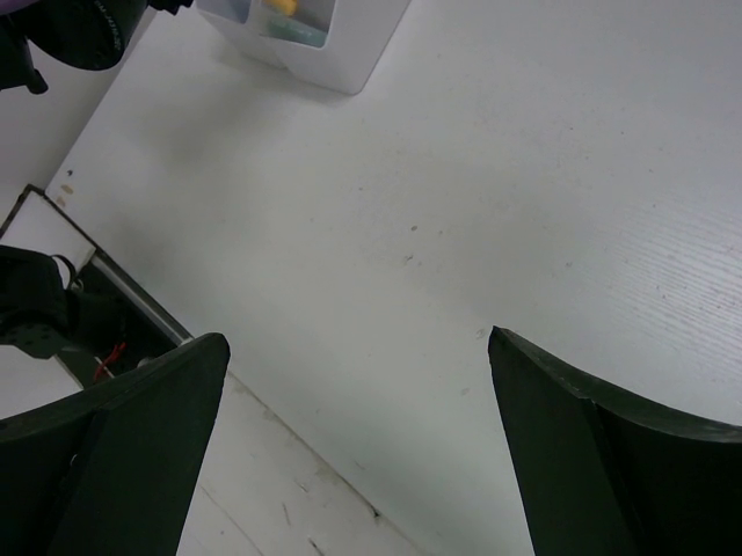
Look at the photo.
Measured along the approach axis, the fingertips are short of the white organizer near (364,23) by 37.0 centimeters.
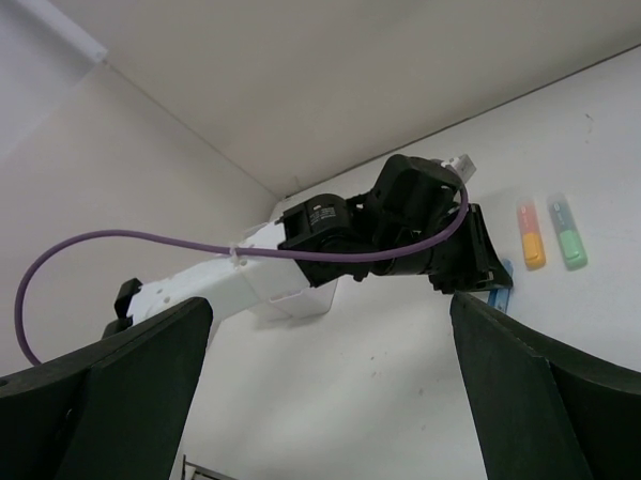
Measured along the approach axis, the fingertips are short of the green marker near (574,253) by 22.5 centimeters.
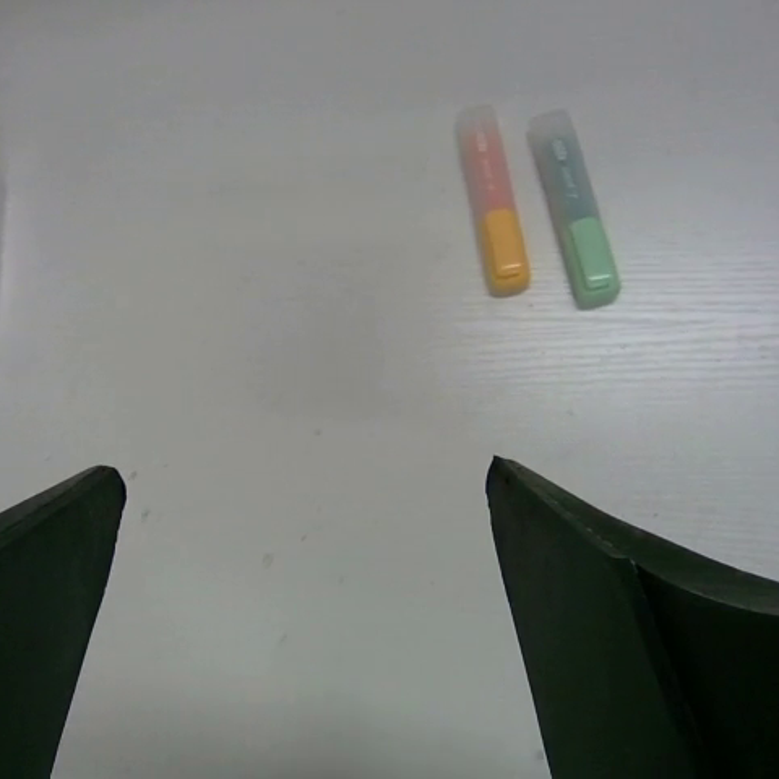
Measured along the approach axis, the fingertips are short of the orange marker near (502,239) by 21.9 centimeters.
